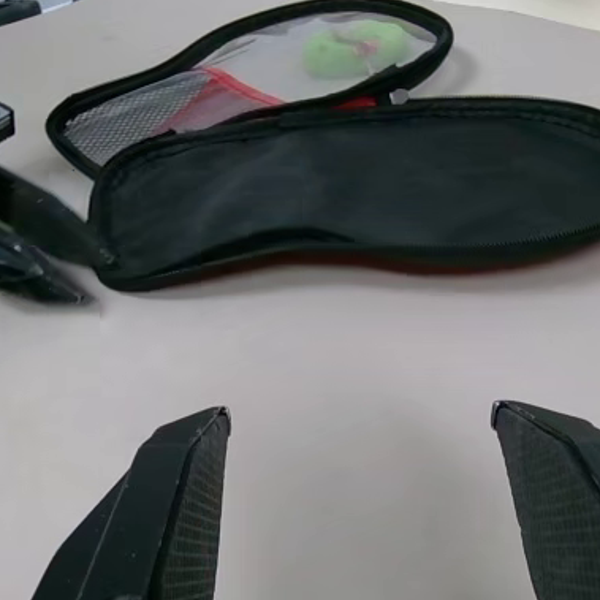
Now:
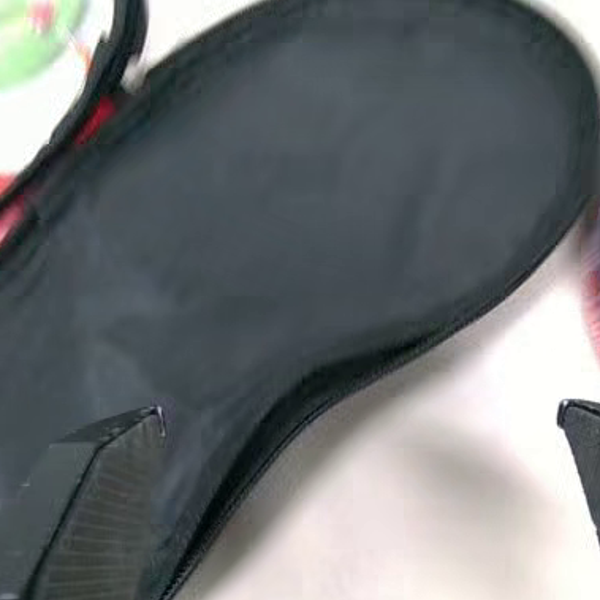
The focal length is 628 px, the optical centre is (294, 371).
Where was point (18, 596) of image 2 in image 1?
on the gripper
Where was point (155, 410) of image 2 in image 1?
on the gripper
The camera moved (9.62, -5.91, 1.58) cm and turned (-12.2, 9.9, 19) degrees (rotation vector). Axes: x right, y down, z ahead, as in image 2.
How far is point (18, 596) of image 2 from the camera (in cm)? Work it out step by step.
Match in image 1: it moves with the camera, so can't triangulate
Depth by eye ≈ 5.7 cm
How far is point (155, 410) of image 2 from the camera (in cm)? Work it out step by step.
Match in image 1: it moves with the camera, so can't triangulate
Depth by eye ≈ 10.4 cm
